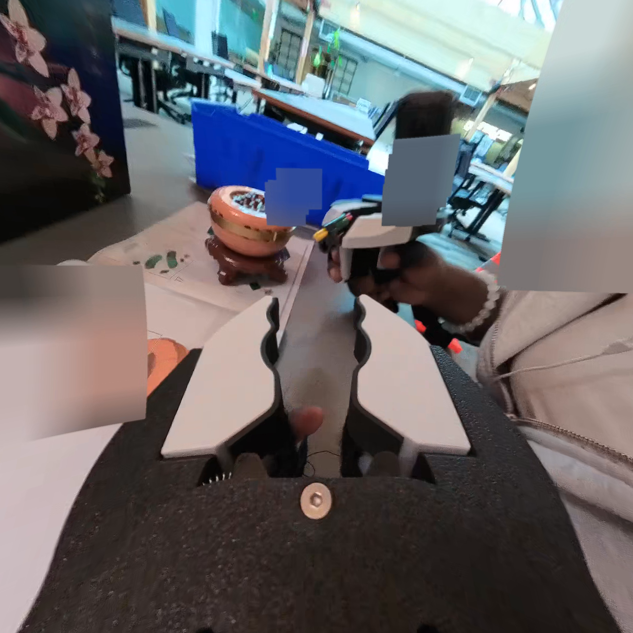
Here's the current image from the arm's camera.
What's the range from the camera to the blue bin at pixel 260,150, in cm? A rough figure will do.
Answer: Approximately 36 cm.
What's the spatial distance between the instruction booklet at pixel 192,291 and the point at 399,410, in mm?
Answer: approx 219 mm
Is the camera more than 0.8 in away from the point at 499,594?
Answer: yes
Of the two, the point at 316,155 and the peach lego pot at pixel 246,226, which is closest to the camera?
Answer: Pretty sure it's the peach lego pot at pixel 246,226.
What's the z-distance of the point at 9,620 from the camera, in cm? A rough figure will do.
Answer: Around 9 cm.
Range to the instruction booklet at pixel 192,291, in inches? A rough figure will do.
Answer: Looks like 9 in.
